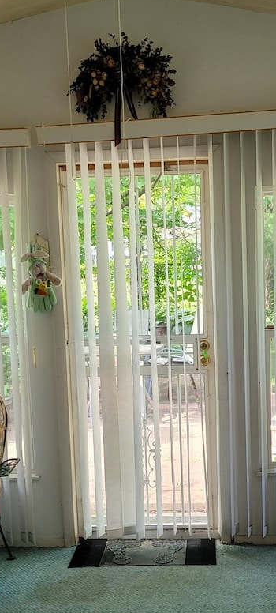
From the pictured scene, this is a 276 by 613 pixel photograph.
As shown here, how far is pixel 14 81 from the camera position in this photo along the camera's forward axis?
13.8ft

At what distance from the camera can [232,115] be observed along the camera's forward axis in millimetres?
3915

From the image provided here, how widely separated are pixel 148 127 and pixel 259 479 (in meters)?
1.93

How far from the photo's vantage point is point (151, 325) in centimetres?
408

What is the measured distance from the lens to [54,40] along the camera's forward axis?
419 centimetres

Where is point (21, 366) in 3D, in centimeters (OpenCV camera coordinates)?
(-62, 32, 415)

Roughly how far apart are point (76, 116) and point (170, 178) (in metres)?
0.60

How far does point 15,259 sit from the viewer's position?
4182 millimetres

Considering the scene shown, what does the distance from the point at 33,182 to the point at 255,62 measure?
1315 millimetres

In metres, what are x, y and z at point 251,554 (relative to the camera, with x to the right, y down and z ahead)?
(0.59, 1.30, 3.97)

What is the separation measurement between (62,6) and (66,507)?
2652 millimetres

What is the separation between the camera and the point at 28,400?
4.16 metres

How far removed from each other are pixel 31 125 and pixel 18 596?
2.40 metres

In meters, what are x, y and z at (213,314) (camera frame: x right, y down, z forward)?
(0.41, 0.05, 4.16)

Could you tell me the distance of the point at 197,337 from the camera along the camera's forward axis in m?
4.16

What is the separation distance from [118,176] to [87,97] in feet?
1.40

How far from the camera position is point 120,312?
13.5 feet

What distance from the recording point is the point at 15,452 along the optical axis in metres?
4.31
